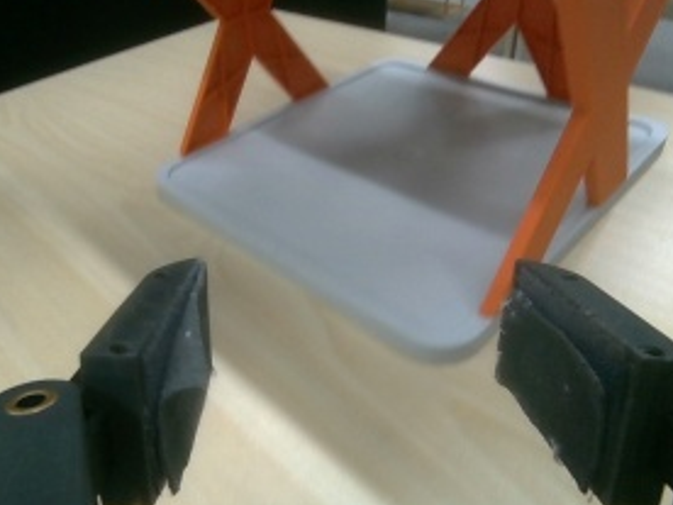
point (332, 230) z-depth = 11 inches
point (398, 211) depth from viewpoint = 12 inches
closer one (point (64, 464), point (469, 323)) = point (64, 464)
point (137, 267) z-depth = 11 inches
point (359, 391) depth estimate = 9 inches
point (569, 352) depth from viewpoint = 3 inches
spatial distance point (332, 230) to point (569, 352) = 8 inches
